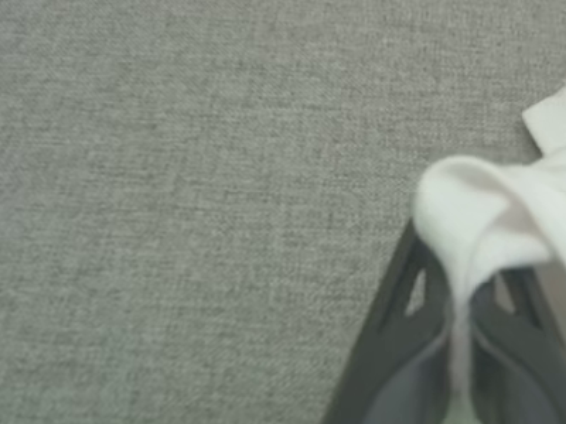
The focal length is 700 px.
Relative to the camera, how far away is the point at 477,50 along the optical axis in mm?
168

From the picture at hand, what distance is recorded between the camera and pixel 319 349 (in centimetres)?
13.4

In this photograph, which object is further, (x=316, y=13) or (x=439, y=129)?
(x=316, y=13)

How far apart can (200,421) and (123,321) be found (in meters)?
0.026

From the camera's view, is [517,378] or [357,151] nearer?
[517,378]

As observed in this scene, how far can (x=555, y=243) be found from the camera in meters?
0.087

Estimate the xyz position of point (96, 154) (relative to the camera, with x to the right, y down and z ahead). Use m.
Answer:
(-0.041, -0.013, 0.166)

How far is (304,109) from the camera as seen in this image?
164 millimetres

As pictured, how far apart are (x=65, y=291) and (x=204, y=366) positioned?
33 millimetres

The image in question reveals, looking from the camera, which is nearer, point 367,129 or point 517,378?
point 517,378

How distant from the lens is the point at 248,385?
13.3 cm

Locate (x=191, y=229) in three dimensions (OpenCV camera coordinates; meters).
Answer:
(-0.018, 0.003, 0.152)

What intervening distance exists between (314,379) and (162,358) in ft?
0.097

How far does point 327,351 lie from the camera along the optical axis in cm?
13.4

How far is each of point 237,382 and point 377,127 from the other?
0.064m

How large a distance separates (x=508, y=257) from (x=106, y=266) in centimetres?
9.2

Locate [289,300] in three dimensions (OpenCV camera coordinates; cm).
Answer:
(0.2, 1.7, 14.0)

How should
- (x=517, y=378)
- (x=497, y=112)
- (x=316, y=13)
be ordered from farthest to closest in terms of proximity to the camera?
1. (x=316, y=13)
2. (x=497, y=112)
3. (x=517, y=378)

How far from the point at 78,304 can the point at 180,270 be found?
20mm

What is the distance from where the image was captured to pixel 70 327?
14.5cm

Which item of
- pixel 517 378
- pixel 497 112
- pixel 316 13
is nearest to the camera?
pixel 517 378

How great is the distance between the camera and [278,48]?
0.176 meters

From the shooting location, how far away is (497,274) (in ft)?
0.274
